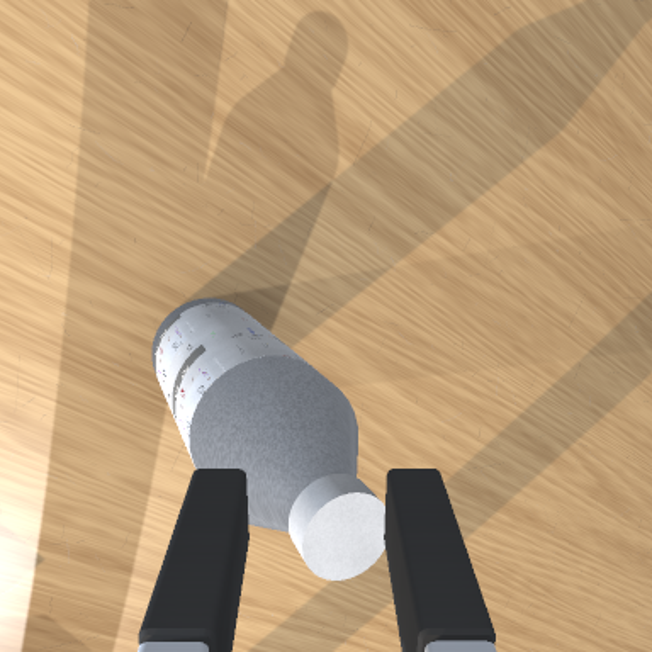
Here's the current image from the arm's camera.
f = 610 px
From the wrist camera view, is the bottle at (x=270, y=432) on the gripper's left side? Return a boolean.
True
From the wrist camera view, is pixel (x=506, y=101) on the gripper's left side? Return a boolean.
False
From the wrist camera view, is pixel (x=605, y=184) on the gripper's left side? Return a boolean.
False
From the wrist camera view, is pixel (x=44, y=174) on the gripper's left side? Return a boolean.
True
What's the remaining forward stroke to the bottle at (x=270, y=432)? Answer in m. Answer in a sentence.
The along-axis distance from the fingertips to the bottle at (x=270, y=432) works out to 0.103 meters.
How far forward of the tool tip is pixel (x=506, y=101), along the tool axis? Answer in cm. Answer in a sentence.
To be level with pixel (x=506, y=101), the gripper must still advance 35.2 centimeters.
